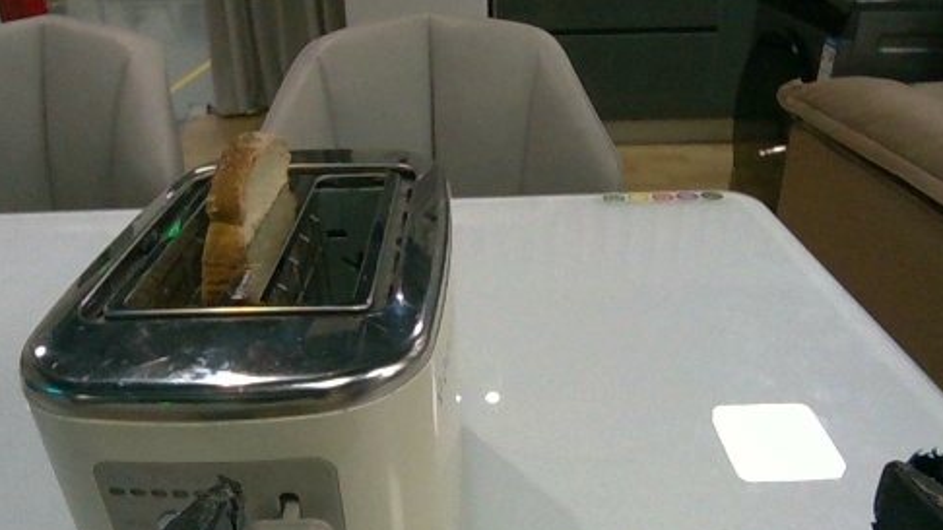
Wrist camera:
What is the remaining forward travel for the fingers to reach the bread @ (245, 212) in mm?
236 millimetres.
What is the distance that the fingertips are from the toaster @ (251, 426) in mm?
165 millimetres.
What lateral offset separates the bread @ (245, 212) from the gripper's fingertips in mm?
104 millimetres left.
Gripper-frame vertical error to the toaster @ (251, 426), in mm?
84 millimetres down.
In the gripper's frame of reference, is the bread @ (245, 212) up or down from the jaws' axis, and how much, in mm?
59 millimetres down.
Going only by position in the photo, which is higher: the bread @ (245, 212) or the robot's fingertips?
The bread @ (245, 212).
